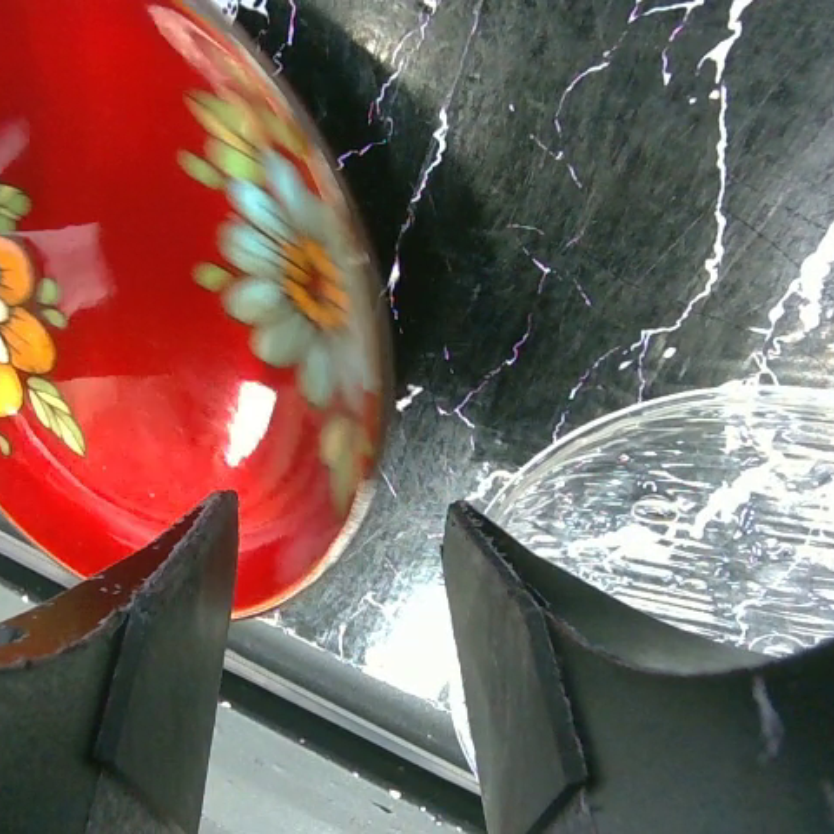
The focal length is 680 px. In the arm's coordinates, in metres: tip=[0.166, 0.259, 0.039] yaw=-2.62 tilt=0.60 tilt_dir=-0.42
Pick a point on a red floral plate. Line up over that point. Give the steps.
Red floral plate: pixel (129, 285)
Where the gripper would land: (355, 485)
Gap right in the picture ≈ -0.061 m
Gap up in the picture ≈ 0.043 m
Picture right, in the arm's axes = (cos(yaw), sin(yaw)) = (cos(-2.62), sin(-2.62)) = (-0.867, -0.498)
Picture up, in the arm's axes = (-sin(yaw), cos(yaw)) = (0.498, -0.867)
Move = gap right × picture right + gap up × picture up = -0.061 × (-0.867, -0.498) + 0.043 × (0.498, -0.867) = (0.074, -0.007) m
New position = tip + move = (0.166, 0.259) + (0.074, -0.007) = (0.240, 0.252) m
Length of the move = √(0.074² + (-0.007)²) = 0.074 m
Lined up already (within 0.02 m)? 0.074 ≥ 0.02, so no
